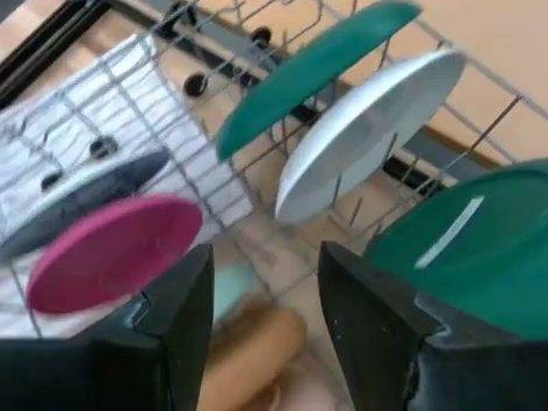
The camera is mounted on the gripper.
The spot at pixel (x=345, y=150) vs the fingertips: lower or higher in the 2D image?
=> Higher
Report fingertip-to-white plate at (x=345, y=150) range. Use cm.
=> 28.7 cm
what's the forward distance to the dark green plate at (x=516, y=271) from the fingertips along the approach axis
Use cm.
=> 10.4 cm
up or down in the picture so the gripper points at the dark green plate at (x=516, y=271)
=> Down
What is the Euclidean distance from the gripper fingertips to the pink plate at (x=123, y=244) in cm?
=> 27.2 cm
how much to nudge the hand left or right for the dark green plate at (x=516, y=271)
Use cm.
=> Right: 16.4 cm
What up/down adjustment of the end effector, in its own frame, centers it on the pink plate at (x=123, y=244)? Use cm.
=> Down: 10.8 cm
